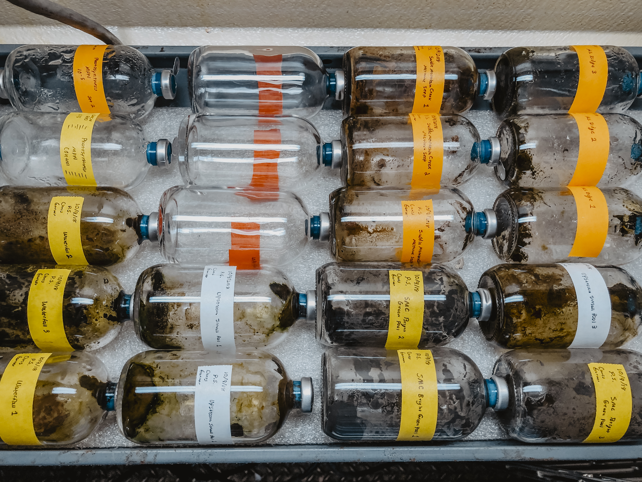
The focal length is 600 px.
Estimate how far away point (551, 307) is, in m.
0.36
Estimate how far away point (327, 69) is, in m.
0.42
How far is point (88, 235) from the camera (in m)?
0.37
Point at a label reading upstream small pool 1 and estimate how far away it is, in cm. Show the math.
Location: (217, 308)
Endpoints: (217, 349), (218, 266)
Size in the image = √((218 − 217)² + (349 − 266)²) = 83 px
True size ≈ 4.9 cm
Distance = focal length × true size ÷ size in the image = 600 × 4.9 ÷ 83 = 35.4 cm
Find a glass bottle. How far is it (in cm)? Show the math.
Location: (176, 396)
Endpoints: (116, 398), (312, 392)
Size in the image = √((312 − 116)² + (398 − 392)²) = 196 px
True size ≈ 11.3 cm
Distance = focal length × true size ÷ size in the image = 600 × 11.3 ÷ 196 = 34.6 cm
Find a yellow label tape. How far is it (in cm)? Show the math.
Location: (418, 394)
Endpoints: (417, 349), (418, 440)
Size in the image = √((418 − 417)² + (440 − 349)²) = 91 px
True size ≈ 5.2 cm
Distance = focal length × true size ÷ size in the image = 600 × 5.2 ÷ 91 = 34.3 cm
